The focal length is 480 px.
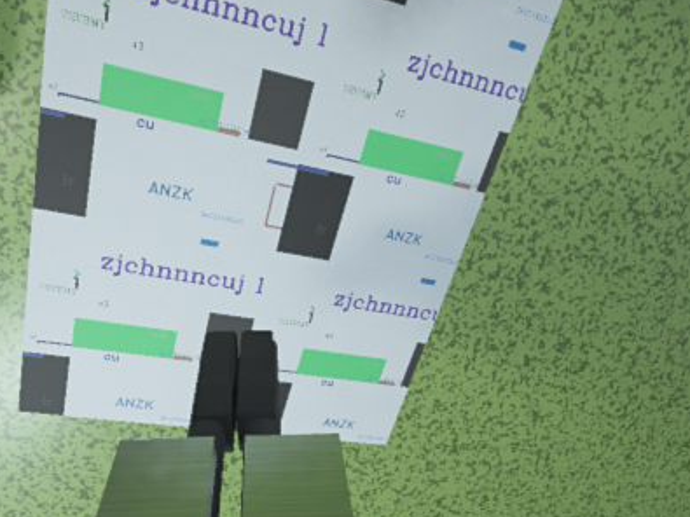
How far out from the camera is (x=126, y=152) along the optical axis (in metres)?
0.20

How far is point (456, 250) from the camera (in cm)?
26.6

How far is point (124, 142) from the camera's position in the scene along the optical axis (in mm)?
198

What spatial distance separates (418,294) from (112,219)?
6.33 inches

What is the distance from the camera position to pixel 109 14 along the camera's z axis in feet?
0.59

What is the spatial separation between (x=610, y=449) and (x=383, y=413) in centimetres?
17.4

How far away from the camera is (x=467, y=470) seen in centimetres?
33.1

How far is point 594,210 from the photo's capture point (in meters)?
0.28

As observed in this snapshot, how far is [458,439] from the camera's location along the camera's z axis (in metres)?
0.32

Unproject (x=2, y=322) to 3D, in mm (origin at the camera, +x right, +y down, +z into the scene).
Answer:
(-163, 30, 208)

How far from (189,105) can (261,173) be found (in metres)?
0.04

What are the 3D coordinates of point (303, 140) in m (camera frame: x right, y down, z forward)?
(-0.020, -0.054, 0.221)

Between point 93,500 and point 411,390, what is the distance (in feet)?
0.64

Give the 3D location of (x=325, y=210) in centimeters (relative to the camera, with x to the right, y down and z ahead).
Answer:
(-1.0, -2.3, 23.6)

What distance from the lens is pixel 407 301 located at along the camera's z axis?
0.27m

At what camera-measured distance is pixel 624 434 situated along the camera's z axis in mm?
358
